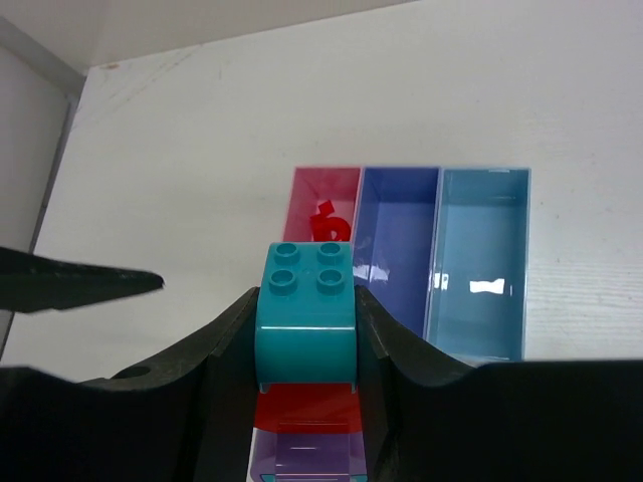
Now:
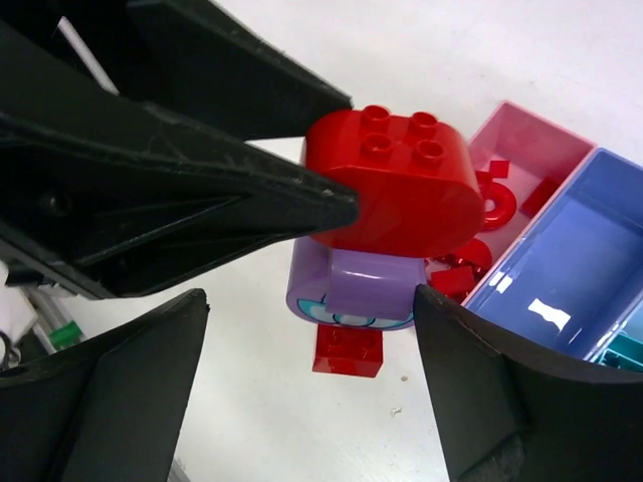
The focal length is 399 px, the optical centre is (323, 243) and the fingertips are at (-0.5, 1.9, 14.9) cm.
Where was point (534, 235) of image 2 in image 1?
[363, 238]
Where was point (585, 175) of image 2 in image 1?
[370, 186]
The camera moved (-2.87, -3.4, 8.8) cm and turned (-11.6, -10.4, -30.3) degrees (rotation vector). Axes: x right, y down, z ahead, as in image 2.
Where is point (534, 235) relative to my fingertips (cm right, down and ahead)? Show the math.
Match in image 1: (363, 238)
Lens distortion: small
Corrected for the turn = (363, 238) rotated by (11.6, 10.4, 30.3) degrees = (455, 200)
Disparity in x = 455 - 534 = -79 px
Pixels from centre = 455 - 323 = 132 px
Depth = (focal length * move right - pixels from centre * move ahead) / disparity = (399 * (-2.87) - 132 * 8.8) / (-79) = (-1145.13 - 1161.6) / (-79) = -2306.73 / (-79) = 29.2 cm
Right of the camera ≈ 15.7 cm
Down from the camera ≈ -0.6 cm
From the fingertips = (right, down, depth) - fingertips = (15.7, -0.6, 29.2) - (-0.5, 1.9, 14.9) = (16.2, -2.5, 14.3) cm
Between the fingers? no
